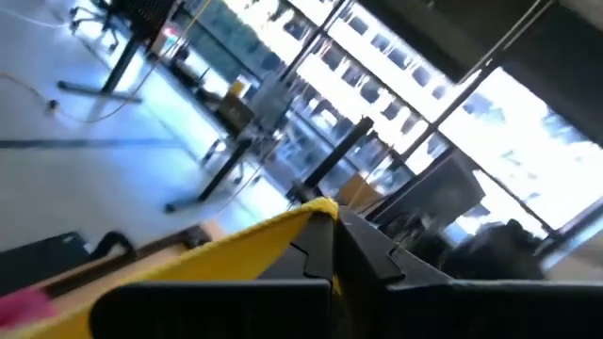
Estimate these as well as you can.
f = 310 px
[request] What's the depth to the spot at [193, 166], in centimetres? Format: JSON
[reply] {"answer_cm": 281.8}
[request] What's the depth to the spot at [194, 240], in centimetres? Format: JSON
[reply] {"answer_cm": 79.1}
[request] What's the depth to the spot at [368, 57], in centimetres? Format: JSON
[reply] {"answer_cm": 311.2}
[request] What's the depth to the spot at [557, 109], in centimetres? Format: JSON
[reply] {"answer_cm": 258.7}
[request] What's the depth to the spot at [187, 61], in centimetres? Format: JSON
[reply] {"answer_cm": 224.8}
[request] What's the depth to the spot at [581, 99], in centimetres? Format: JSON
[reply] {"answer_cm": 252.8}
